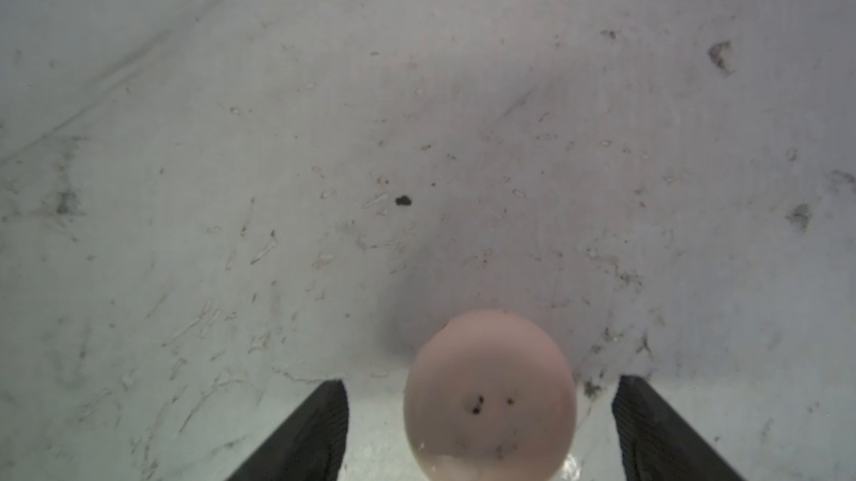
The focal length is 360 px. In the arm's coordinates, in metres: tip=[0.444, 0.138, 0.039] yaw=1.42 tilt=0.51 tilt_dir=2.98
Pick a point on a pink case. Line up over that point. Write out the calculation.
Pink case: pixel (490, 408)
Where the gripper would land: (480, 399)
Error right in the picture: about 0.003 m
Error up in the picture: about 0.002 m
Picture right, in the arm's axes = (cos(yaw), sin(yaw)) = (cos(1.42), sin(1.42)) = (0.150, 0.989)
Picture up, in the arm's axes = (-sin(yaw), cos(yaw)) = (-0.989, 0.150)
Move = error right * picture right + error up * picture up = 0.003 * (0.150, 0.989) + 0.002 * (-0.989, 0.150) = (-0.002, 0.003) m
New position = tip + move = (0.444, 0.138) + (-0.002, 0.003) = (0.442, 0.141) m
Distance to move = sqrt((-0.002)^2 + 0.003^2) = 0.004 m
Lined up before moving (within 0.02 m)? 0.004 < 0.02, so yes
